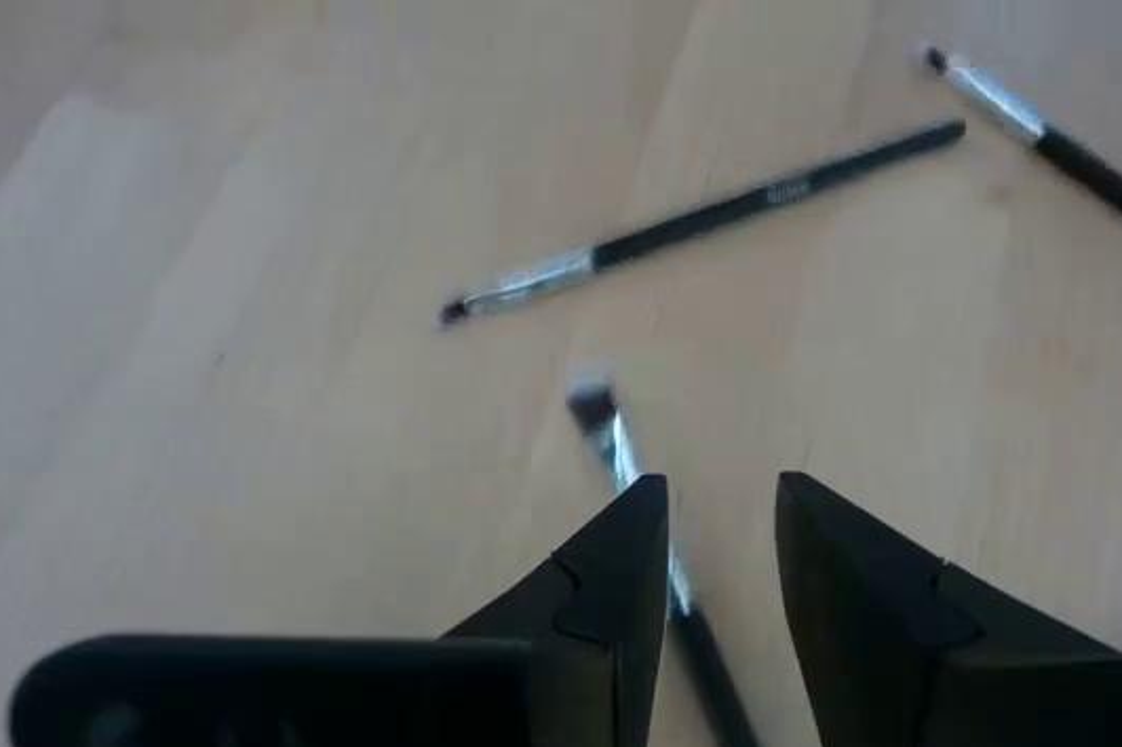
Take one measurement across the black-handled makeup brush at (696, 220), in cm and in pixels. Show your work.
True size ≈ 13.8 cm
Opposite edges: (440, 317), (963, 121)
Apparent size = √((963 − 440)² + (317 − 121)²) = 559 px
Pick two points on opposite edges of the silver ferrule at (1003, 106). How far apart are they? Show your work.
True size ≈ 3.0 cm
Opposite edges: (947, 66), (1043, 135)
Apparent size = √((1043 − 947)² + (135 − 66)²) = 118 px
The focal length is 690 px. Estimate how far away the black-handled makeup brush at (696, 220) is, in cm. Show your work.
Distance from the camera = focal length × true size / apparent size = 690 × 13.8 / 559 = 17.0 cm
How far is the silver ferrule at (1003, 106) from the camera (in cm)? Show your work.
Distance from the camera = focal length × true size / apparent size = 690 × 3.0 / 118 = 17.5 cm
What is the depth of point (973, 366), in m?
0.15
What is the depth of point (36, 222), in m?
0.15
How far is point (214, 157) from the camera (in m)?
0.16
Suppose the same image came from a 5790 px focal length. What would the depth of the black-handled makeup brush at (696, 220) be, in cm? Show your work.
Distance from the camera = focal length × true size / apparent size = 5790 × 13.8 / 559 = 142.9 cm
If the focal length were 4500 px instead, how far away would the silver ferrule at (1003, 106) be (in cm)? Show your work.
Distance from the camera = focal length × true size / apparent size = 4500 × 3.0 / 118 = 114.4 cm
